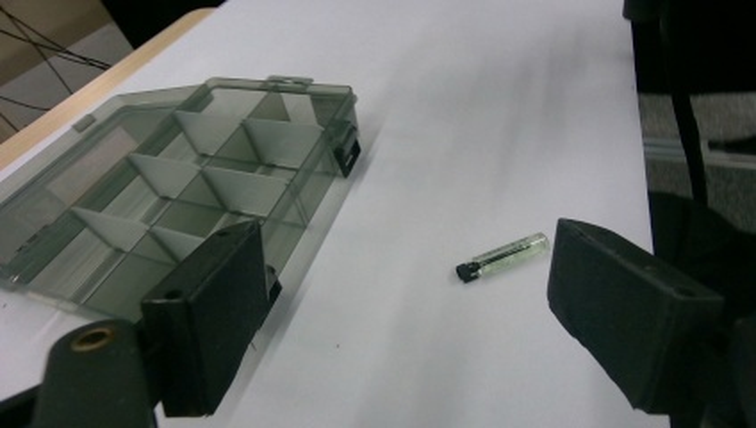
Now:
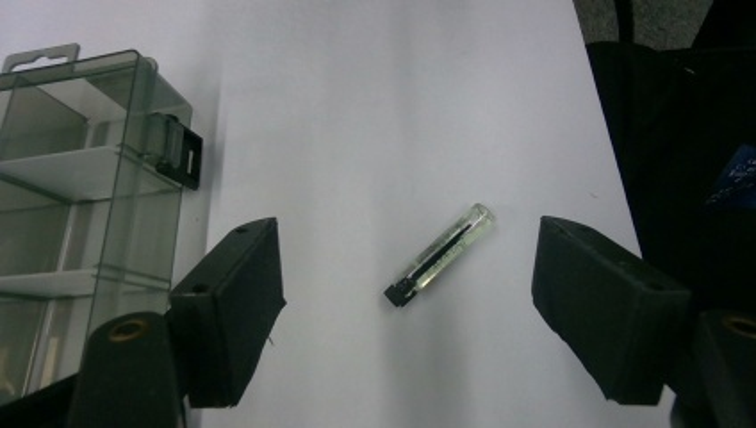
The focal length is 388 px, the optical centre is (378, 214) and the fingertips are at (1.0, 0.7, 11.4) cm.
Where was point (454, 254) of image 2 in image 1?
[511, 261]
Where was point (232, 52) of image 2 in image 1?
[396, 112]
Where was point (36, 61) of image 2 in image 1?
[285, 81]
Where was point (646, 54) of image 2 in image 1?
[709, 215]
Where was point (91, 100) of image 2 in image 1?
[301, 110]
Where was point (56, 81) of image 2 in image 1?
[293, 92]
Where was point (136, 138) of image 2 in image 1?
[333, 129]
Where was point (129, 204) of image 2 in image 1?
[306, 174]
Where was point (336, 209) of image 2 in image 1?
[436, 213]
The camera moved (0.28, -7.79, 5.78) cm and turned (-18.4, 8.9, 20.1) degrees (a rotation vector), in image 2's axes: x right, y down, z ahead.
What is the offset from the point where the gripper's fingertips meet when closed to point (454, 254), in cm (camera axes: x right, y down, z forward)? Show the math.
In image 1: (511, 261)
Lens distortion: small
Without the rotation = (511, 261) rotated by (18.4, -8.9, -20.1) degrees = (436, 100)
Disparity in y = 100 - 254 = -154 px
Pixels from centre = 100 - 214 = -114 px
Depth = (focal length × move down - pixels from centre × move ahead) / disparity = (388 × (-7.79) - (-114) × 5.78) / (-154) = (-3022.52 - (-658.92)) / (-154) = -2363.6 / (-154) = 15.3 cm
Right of the camera = (x - centre x) × depth / focal length = (454 - 378) × 15.3 / 388 = 3.0 cm
Down from the camera = (y - centre y) × depth / focal length = (254 - 214) × 15.3 / 388 = 1.6 cm
From the fingertips = (right, down, depth) - fingertips = (3.0, 1.6, 15.3) - (1.0, 0.7, 11.4) = (2.0, 0.9, 3.9) cm
Between the fingers? no
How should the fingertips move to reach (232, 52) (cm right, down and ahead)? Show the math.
In image 1: (396, 112)
Lens distortion: small
Without the rotation = (396, 112) rotated by (18.4, -8.9, -20.1) degrees = (268, -28)
Disparity in y = -28 - 52 = -80 px
Pixels from centre = -28 - 214 = -242 px
Depth = (focal length × move down - pixels from centre × move ahead) / disparity = (388 × (-7.79) - (-242) × 5.78) / (-80) = (-3022.52 - (-1398.76)) / (-80) = -1623.76 / (-80) = 20.3 cm
Right of the camera = (x - centre x) × depth / focal length = (232 - 378) × 20.3 / 388 = -7.6 cm
Down from the camera = (y - centre y) × depth / focal length = (52 - 214) × 20.3 / 388 = -8.5 cm
From the fingertips = (right, down, depth) - fingertips = (-7.6, -8.5, 20.3) - (1.0, 0.7, 11.4) = (-8.6, -9.2, 8.9) cm
Between the fingers? no
